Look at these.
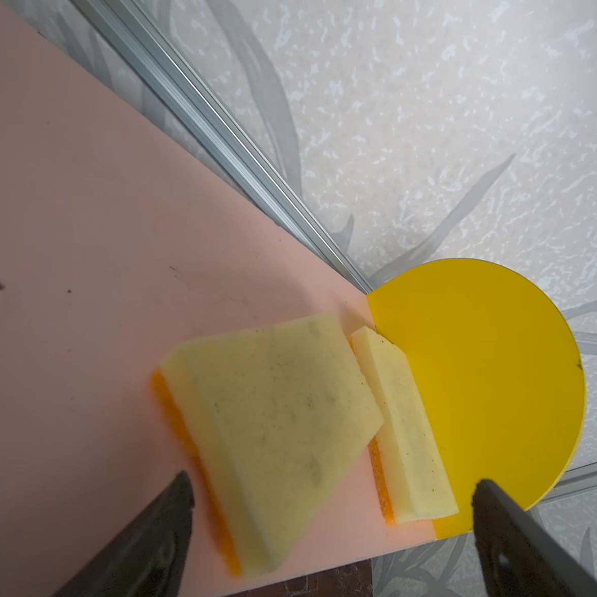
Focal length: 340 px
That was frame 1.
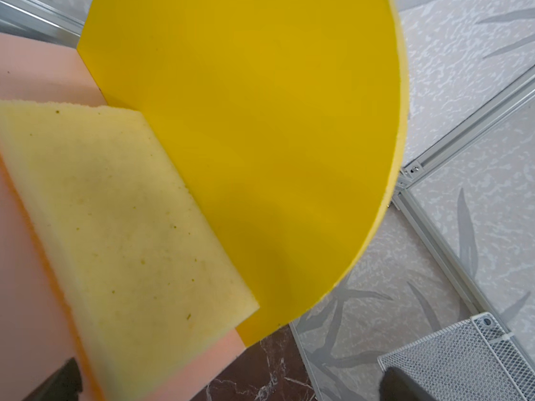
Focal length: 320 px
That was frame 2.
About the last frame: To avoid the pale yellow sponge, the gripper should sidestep right.
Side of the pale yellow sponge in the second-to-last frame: right.
